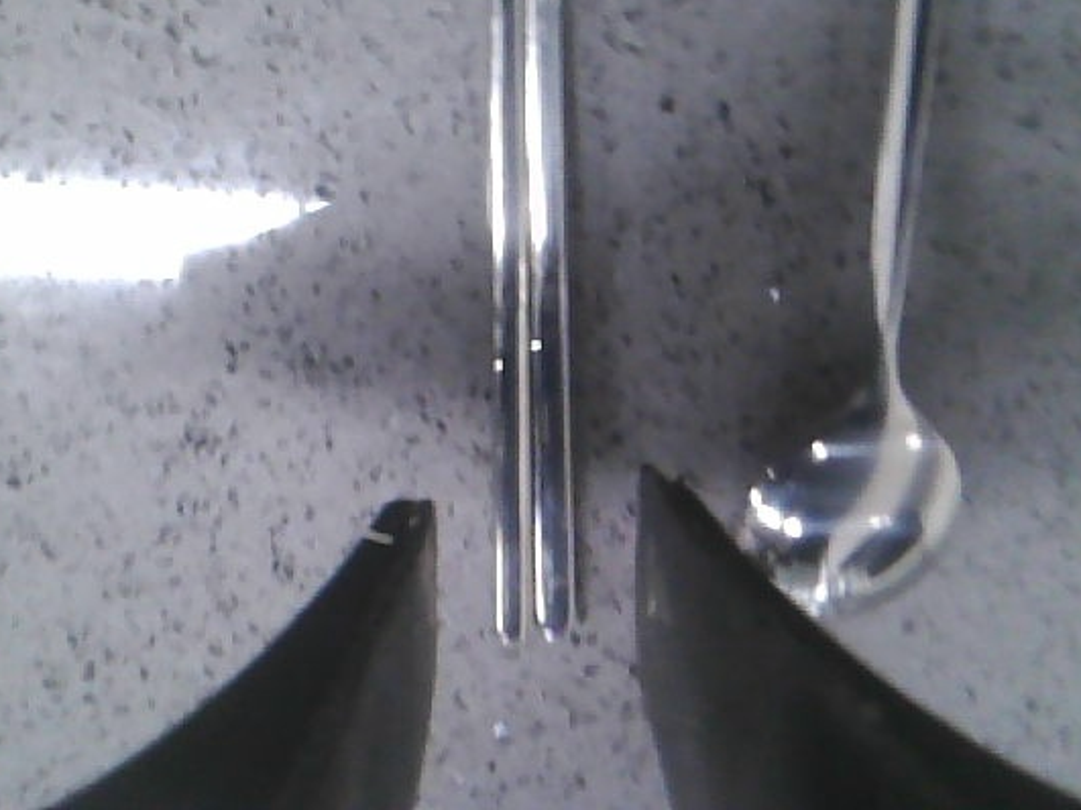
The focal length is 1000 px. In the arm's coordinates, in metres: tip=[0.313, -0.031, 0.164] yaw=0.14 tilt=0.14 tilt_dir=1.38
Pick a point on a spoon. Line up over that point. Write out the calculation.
Spoon: pixel (845, 519)
Spot straight below the gripper: (532, 418)
Gap right in the picture ≈ 0.054 m
Gap up in the picture ≈ -0.023 m
Picture right, in the arm's axes = (cos(yaw), sin(yaw)) = (cos(0.14), sin(0.14)) = (0.990, 0.140)
Picture up, in the arm's axes = (-sin(yaw), cos(yaw)) = (-0.140, 0.990)
Move = gap right × picture right + gap up × picture up = 0.054 × (0.990, 0.140) + (-0.023) × (-0.140, 0.990) = (0.057, -0.015) m
New position = tip + move = (0.313, -0.031) + (0.057, -0.015) = (0.370, -0.046) m
Distance to move = √(0.057² + (-0.015)²) = 0.059 m
Lined up already (within 0.02 m)? 0.059 ≥ 0.02, so no
